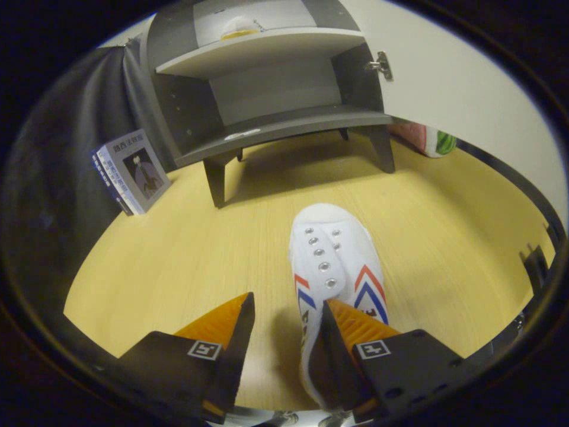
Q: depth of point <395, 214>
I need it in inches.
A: That's 10.2 in.
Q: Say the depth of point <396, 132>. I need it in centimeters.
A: It's about 46.4 cm away.
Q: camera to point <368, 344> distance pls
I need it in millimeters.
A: About 61 mm.
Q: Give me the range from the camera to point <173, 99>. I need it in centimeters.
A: 23.5 cm from the camera.
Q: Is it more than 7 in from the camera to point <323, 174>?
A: yes
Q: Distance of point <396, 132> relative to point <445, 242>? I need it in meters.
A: I get 0.440 m.
